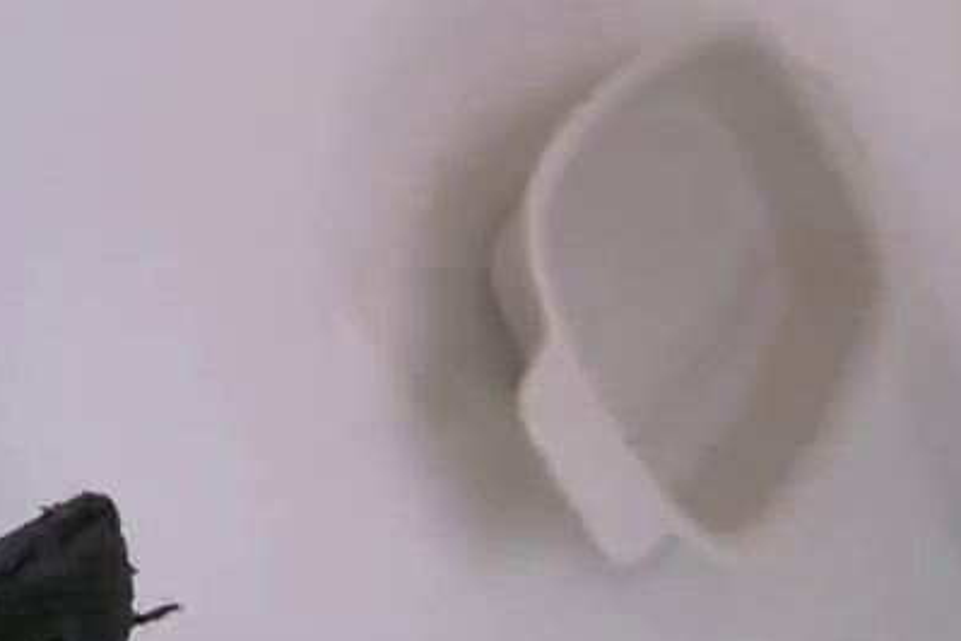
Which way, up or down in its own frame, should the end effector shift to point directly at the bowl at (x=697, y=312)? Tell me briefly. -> Move the gripper down.
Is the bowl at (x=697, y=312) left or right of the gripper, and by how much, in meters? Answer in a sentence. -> Taken left-right from the claw, the bowl at (x=697, y=312) is located 0.041 m to the right.
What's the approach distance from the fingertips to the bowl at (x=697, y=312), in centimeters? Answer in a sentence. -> For the fingertips to be even with the bowl at (x=697, y=312), the arm must advance 22.5 cm.
